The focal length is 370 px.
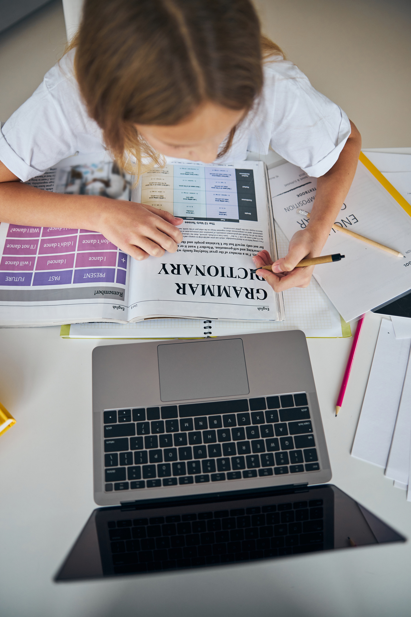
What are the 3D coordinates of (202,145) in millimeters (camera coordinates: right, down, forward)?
(-3, -208, 475)

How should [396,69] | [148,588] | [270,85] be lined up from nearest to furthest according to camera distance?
[148,588], [270,85], [396,69]

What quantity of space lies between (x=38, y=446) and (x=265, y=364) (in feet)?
1.09

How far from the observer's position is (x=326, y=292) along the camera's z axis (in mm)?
585

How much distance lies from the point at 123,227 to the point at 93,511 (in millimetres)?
397

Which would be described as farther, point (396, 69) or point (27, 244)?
point (396, 69)

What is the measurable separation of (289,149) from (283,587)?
644mm

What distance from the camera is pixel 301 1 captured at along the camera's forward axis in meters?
0.82

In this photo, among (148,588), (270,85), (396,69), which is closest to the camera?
(148,588)

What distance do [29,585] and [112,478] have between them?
15cm

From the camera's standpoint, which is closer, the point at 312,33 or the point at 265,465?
the point at 265,465

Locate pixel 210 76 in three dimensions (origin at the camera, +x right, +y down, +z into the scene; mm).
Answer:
(5, -244, 393)

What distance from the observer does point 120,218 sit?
0.58 m

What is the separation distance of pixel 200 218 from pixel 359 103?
1.40 feet

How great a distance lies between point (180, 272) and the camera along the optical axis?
581 millimetres

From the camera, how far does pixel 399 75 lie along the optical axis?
2.49 feet

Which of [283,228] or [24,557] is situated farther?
[283,228]

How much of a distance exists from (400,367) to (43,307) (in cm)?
54

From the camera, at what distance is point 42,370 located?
55 centimetres

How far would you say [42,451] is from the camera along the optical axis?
506 millimetres

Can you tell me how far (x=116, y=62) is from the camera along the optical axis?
0.40 metres

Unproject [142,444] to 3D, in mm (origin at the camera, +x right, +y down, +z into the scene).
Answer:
(-82, 177, 485)

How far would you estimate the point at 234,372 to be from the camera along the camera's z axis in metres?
0.52
